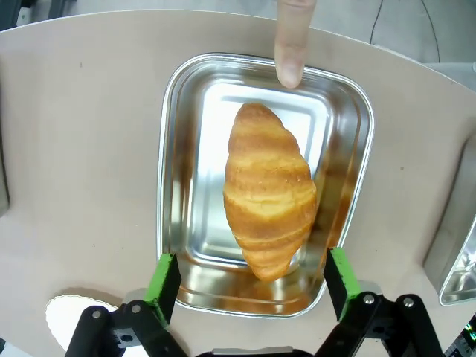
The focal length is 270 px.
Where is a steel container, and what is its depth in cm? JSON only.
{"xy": [178, 178], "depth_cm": 19.8}
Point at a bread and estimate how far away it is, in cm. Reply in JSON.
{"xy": [267, 189], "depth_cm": 16.0}
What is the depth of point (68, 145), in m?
0.21
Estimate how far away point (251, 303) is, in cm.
20.8
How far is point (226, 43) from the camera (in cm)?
18.2
